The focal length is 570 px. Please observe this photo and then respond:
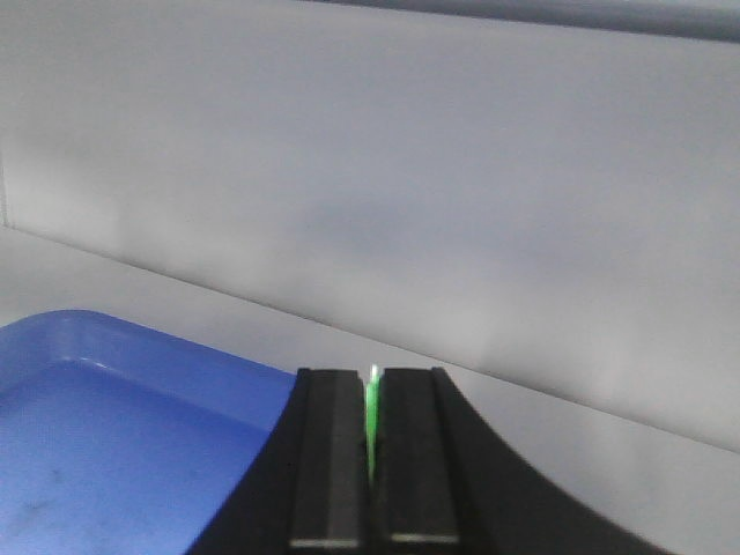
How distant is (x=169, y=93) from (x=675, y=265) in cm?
44.0

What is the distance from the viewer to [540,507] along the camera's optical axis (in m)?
0.07

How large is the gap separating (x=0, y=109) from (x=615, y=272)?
0.63 m

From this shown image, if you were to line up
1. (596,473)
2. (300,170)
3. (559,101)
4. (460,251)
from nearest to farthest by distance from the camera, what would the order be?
(596,473) → (559,101) → (460,251) → (300,170)

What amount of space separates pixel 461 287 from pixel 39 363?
0.31 m

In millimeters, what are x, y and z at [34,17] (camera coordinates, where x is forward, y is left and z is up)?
(558, 326, 234)

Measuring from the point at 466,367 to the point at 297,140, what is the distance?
0.785 feet

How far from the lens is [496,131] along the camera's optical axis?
41.7 centimetres

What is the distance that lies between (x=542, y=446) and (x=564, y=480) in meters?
0.03

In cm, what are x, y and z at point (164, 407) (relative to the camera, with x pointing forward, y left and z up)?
(36.9, 13.2, -9.7)

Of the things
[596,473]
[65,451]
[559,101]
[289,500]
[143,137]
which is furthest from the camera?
[143,137]

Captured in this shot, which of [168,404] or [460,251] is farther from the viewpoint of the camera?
[460,251]

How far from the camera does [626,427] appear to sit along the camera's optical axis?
417 millimetres

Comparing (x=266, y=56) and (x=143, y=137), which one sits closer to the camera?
(x=266, y=56)

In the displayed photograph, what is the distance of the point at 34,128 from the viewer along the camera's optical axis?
600 millimetres

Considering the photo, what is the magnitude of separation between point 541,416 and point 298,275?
9.42 inches

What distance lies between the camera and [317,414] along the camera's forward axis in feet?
0.33

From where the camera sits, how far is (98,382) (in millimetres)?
388

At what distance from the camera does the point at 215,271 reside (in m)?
0.56

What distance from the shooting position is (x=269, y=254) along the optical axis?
0.53 meters

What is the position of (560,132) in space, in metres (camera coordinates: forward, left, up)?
(0.401, -0.134, 0.088)

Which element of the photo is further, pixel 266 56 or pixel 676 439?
pixel 266 56

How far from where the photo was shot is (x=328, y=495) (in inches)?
3.19
